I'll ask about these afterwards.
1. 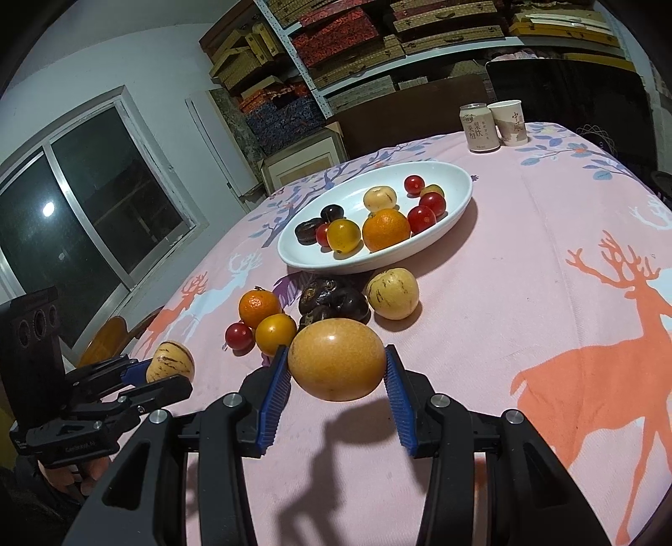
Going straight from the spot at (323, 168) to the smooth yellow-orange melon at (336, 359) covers 148.5 cm.
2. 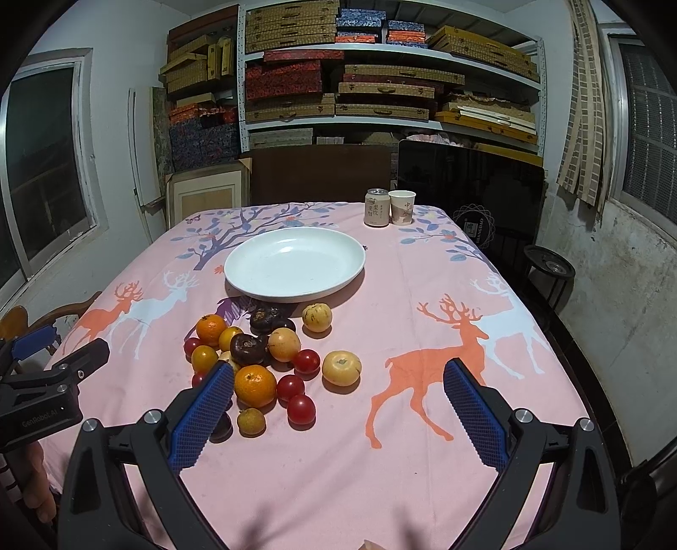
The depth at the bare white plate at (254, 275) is 45.8 cm.
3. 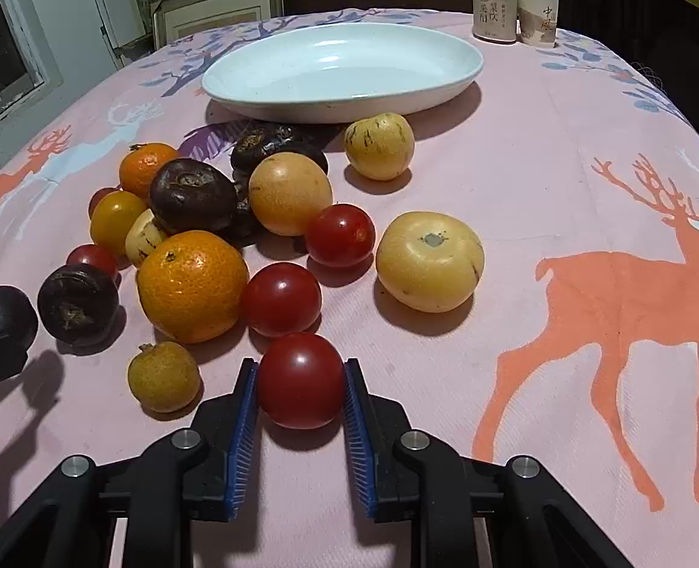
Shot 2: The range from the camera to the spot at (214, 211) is 80.2 cm.
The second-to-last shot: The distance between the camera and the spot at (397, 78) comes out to 111.1 cm.
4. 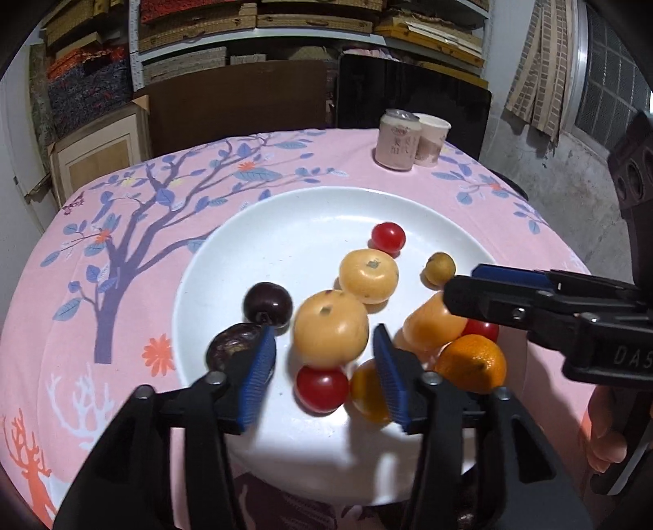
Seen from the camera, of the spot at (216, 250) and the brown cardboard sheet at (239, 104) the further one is the brown cardboard sheet at (239, 104).
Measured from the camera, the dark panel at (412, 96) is 96.8 cm away.
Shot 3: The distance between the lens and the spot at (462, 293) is 13.5 cm.
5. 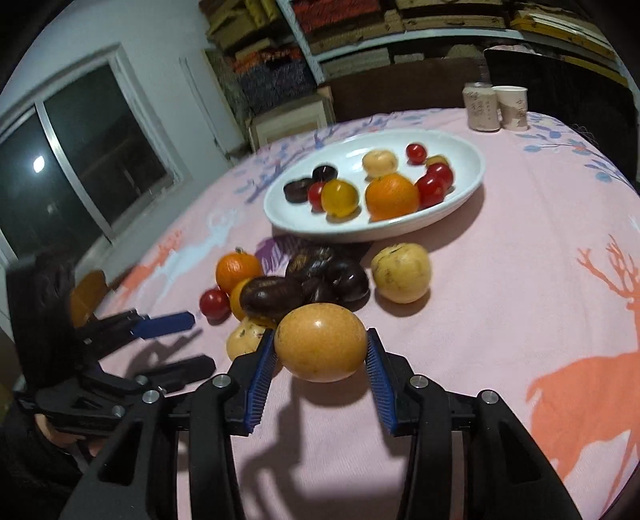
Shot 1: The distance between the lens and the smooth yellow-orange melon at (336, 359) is 10.1 cm.
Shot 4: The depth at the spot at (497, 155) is 121.1 cm.
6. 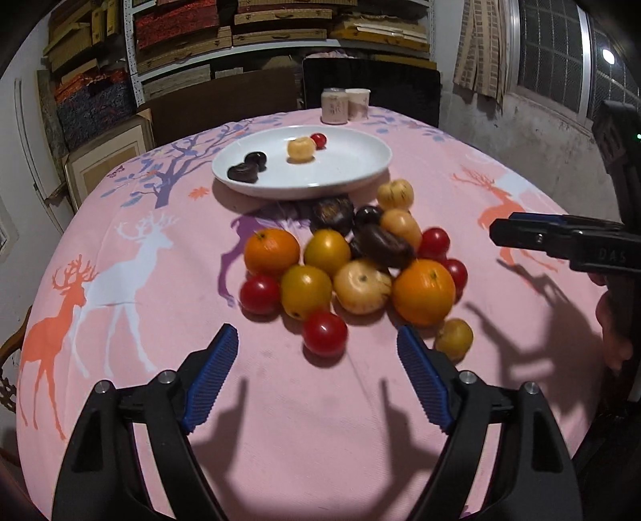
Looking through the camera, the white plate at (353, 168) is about 33.1 cm away.
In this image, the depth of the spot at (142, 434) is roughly 10.3 cm.
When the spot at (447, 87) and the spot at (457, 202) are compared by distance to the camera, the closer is the spot at (457, 202).
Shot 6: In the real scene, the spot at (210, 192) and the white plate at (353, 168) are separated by 20.3 cm, point to point.
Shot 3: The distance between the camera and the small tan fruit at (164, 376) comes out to 11.8 cm.
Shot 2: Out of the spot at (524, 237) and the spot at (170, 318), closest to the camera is the spot at (170, 318).
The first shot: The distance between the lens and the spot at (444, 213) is 26.4 cm.
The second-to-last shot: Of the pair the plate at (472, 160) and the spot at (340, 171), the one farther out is the spot at (340, 171).
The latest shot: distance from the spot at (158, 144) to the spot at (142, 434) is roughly 141.7 cm
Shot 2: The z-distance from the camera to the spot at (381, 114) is 120.9 cm.
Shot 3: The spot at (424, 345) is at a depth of 14.3 cm.
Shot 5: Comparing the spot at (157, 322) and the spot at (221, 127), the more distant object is the spot at (221, 127).
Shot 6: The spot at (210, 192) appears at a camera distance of 31.0 cm.
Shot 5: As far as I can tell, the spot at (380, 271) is 14.6 cm from the camera.
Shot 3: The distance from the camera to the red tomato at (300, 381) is 10.5 cm.
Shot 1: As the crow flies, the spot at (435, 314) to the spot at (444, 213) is 13.7 cm.
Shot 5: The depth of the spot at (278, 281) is 14.6 cm.
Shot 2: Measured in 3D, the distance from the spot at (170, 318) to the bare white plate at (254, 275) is 17.3 cm.
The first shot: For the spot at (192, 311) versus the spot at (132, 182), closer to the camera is the spot at (192, 311).
